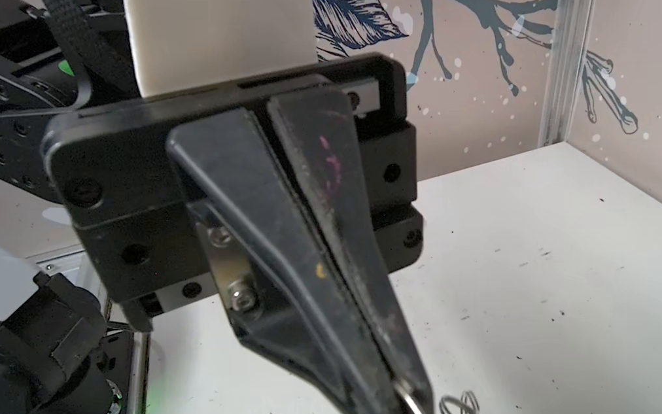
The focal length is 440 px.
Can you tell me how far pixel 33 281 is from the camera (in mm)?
387

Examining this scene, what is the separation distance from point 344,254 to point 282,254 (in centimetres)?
1.2

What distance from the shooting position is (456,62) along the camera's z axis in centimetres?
72.2

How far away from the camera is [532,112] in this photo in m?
0.80

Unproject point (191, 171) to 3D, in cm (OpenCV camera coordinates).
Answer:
(-3.0, -0.7, 10.5)

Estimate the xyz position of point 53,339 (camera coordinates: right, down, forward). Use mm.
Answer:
(-213, 99, 375)

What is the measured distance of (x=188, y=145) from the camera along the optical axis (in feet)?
0.35

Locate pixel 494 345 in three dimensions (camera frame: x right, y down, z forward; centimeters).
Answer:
(17.6, 13.9, 44.3)

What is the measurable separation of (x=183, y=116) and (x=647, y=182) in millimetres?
757

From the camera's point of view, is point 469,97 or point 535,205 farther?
point 469,97

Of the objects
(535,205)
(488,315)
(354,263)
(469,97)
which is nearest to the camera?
(354,263)

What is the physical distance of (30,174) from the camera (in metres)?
0.22

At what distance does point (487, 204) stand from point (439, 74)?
22.4 centimetres

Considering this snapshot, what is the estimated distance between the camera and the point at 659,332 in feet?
1.37

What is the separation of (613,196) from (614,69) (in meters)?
0.20

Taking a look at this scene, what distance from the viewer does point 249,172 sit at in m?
0.10

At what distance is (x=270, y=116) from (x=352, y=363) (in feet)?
0.21

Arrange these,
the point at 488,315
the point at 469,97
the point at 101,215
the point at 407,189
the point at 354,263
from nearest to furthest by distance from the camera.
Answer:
1. the point at 354,263
2. the point at 101,215
3. the point at 407,189
4. the point at 488,315
5. the point at 469,97

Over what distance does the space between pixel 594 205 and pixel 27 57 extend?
646mm

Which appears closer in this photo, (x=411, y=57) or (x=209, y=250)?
(x=209, y=250)

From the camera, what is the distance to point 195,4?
11.7 centimetres

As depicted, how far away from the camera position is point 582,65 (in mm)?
733

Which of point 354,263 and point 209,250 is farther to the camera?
point 209,250
